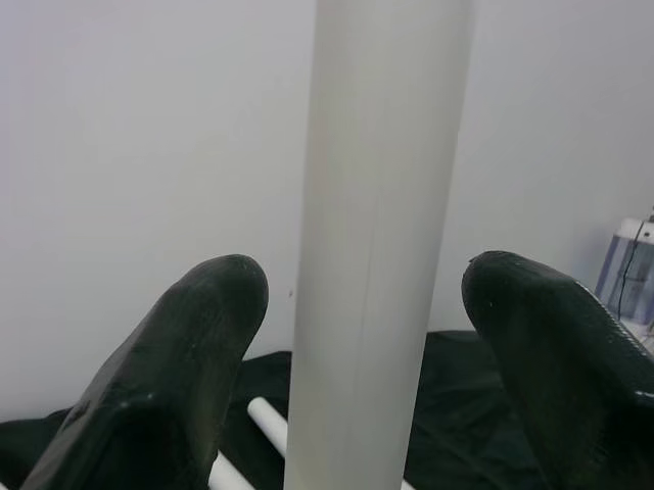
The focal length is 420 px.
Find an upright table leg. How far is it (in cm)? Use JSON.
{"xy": [378, 235], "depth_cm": 8.6}
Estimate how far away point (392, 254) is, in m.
0.087
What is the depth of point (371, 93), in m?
0.080
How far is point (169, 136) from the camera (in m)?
0.475
